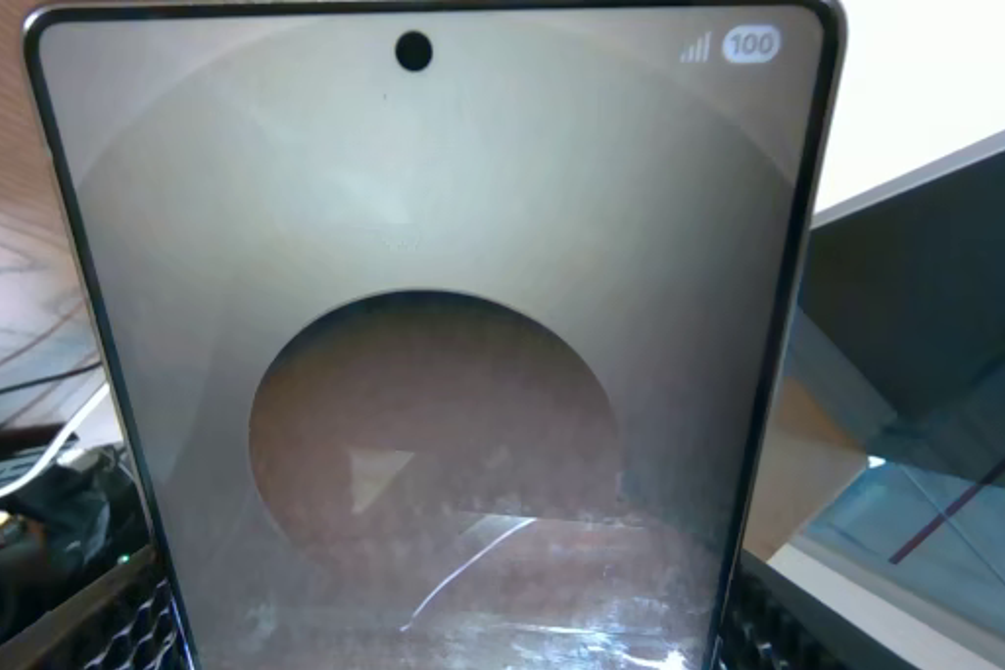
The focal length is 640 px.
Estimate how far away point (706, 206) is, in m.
0.073
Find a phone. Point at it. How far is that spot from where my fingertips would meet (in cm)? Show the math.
Where the fingertips would meet: at (457, 578), depth ~ 9.5 cm
Phone: at (439, 212), depth ~ 7.5 cm
Forward = object depth - fingertip depth = 7.5 - 9.5 = -2.0 cm
Right of the fingertips ~ -0.2 cm
Down from the fingertips ~ -5.0 cm
Total distance = sqrt(forward**2 + right**2 + down**2) = sqrt((-2.0)**2 + (-0.2)**2 + (-5.0)**2) = 5.4 cm
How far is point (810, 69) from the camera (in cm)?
6.6
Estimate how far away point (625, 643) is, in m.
0.099
